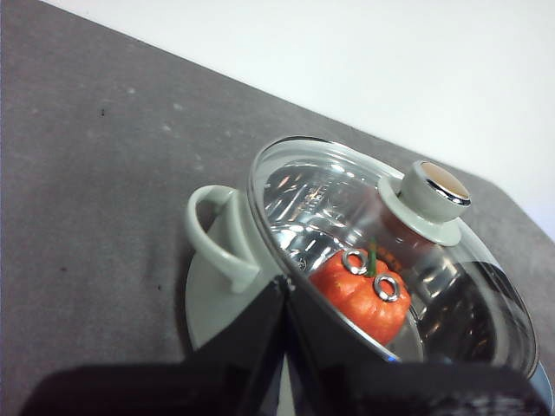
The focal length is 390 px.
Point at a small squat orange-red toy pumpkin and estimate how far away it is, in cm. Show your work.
Position in the image: (376, 311)
Edge pixels: (329, 259), (402, 321)
Size in pixels = √((402 - 329)² + (321 - 259)²) = 96 px
Physical size ≈ 7.1 cm
Depth = focal length · physical size / size in pixels = 390 · 7.1 / 96 = 28.8 cm
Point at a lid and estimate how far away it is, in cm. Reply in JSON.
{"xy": [330, 205], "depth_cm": 38.3}
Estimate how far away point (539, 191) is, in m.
1.21
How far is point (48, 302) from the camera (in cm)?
28.0
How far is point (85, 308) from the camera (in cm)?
29.0
